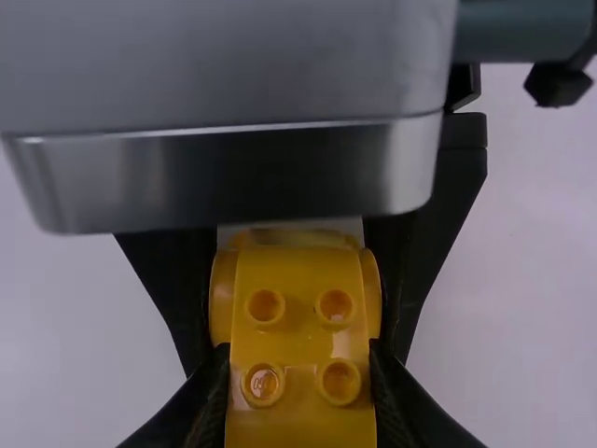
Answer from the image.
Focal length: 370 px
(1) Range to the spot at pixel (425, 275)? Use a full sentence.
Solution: From the viewpoint of this photo, the spot at pixel (425, 275) is 97 millimeters away.
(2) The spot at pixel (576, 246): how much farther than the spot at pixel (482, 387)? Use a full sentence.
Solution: From the camera, the spot at pixel (576, 246) is more distant than the spot at pixel (482, 387) by 30 millimeters.
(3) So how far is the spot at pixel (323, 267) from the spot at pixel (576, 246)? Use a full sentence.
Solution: The direct distance between the spot at pixel (323, 267) and the spot at pixel (576, 246) works out to 135 millimeters.
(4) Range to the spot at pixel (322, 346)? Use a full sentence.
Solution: Measured from the camera, the spot at pixel (322, 346) is 87 millimeters away.
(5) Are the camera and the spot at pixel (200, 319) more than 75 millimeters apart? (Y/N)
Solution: Y.
